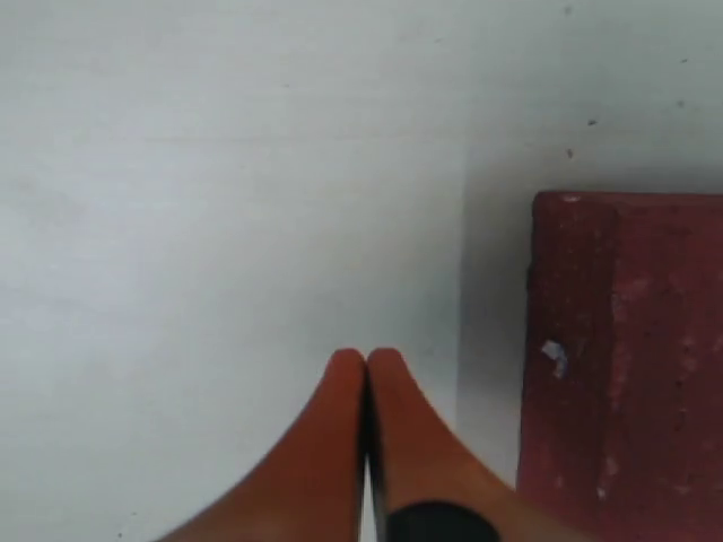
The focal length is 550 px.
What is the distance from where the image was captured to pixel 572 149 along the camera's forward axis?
0.593ft

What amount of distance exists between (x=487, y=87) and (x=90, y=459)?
0.548ft

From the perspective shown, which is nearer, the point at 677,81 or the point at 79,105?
the point at 79,105

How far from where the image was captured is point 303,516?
6.2cm

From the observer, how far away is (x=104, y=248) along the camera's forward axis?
0.16 meters

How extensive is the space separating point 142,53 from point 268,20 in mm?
37

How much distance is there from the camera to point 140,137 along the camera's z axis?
0.528ft

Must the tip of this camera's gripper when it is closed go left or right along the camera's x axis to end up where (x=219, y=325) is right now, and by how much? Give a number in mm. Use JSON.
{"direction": "left", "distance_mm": 45}

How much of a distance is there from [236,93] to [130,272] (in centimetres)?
6.2

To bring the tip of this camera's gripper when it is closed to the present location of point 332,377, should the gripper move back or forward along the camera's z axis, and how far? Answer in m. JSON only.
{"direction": "back", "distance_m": 0.019}

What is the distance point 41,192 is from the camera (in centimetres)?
15.9

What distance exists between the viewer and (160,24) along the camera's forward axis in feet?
0.52

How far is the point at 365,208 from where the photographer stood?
0.569ft

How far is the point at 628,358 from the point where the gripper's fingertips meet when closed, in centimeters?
6.3

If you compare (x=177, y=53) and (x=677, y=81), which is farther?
(x=677, y=81)

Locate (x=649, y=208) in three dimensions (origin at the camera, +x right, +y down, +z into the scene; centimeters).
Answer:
(6.7, -0.9, 13.0)

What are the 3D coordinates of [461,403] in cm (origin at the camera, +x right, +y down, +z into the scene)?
(3.4, 5.3, 18.7)

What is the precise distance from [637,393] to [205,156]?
0.429 feet

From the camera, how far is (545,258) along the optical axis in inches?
6.78

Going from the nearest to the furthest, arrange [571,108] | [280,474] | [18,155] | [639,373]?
[280,474]
[639,373]
[18,155]
[571,108]

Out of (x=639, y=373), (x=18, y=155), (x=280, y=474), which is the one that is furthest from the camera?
(x=18, y=155)

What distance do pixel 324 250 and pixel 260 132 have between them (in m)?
0.04

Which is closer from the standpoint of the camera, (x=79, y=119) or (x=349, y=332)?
(x=79, y=119)

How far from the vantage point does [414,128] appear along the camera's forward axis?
0.565ft

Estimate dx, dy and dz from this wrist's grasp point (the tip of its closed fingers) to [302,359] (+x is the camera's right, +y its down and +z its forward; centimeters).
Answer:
(-2.0, 0.4, 5.7)

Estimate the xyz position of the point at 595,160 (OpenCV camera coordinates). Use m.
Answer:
(0.077, -0.028, 0.182)

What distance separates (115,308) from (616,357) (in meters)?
0.14
